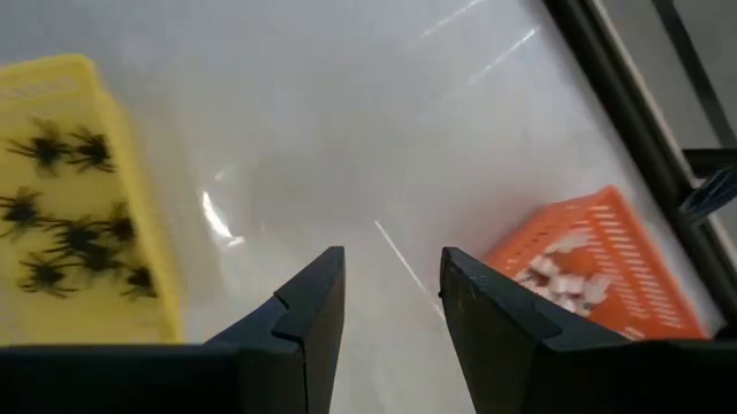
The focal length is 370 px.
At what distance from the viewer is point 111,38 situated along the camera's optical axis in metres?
0.223

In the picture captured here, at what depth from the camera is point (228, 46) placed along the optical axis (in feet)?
0.774

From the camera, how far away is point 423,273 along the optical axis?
0.275m

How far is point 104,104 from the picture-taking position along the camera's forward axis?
0.581ft

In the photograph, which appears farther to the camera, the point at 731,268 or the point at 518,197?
the point at 731,268

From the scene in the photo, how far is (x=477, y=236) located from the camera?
0.924ft

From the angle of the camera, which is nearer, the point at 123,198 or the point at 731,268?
the point at 123,198

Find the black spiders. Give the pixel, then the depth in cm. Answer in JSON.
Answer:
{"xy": [69, 224], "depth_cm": 22.4}

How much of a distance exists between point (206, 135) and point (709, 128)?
1672 mm

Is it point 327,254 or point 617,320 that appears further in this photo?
point 617,320

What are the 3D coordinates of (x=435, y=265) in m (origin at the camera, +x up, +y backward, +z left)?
(-0.043, -0.277, -0.051)

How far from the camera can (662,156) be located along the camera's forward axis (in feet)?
0.974

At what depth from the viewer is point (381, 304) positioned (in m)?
0.271

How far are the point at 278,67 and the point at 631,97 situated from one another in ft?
0.872

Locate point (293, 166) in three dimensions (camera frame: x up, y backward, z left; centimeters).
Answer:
(2.7, -25.0, 4.9)

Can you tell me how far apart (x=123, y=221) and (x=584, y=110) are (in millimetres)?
336

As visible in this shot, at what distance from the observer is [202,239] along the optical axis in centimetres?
24.3

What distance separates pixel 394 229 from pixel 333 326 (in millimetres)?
188
